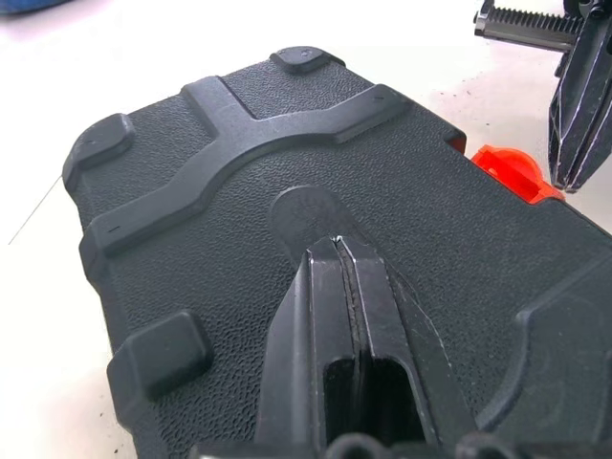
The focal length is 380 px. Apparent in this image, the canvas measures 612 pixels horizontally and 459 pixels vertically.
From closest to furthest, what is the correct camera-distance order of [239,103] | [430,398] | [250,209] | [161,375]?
1. [430,398]
2. [161,375]
3. [250,209]
4. [239,103]

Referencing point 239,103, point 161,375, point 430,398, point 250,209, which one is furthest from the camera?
point 239,103

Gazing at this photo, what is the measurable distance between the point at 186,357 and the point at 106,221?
6.1cm

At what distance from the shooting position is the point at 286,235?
116 mm

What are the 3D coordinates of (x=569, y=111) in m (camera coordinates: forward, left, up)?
(0.151, -0.107, 0.049)

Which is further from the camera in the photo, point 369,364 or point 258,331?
point 258,331

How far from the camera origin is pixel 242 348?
0.098m

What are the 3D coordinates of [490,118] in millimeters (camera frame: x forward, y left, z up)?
(234, -115, 71)

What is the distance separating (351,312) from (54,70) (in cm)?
41.4

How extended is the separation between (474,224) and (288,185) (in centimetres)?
6.0

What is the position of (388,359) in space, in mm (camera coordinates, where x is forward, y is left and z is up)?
(58, -13, -20)

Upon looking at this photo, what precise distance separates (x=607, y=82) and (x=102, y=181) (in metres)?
0.201

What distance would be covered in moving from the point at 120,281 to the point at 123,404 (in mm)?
37

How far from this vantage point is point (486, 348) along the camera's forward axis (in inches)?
3.57

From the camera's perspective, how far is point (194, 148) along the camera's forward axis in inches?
5.84

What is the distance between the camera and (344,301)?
0.068m

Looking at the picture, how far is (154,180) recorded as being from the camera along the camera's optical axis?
14.1 cm

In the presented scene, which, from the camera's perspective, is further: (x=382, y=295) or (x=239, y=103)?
(x=239, y=103)

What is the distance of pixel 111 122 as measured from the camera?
16.3cm

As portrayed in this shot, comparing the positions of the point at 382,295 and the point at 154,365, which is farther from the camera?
the point at 154,365

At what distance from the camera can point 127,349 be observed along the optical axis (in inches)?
3.89

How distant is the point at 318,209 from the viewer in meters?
0.120
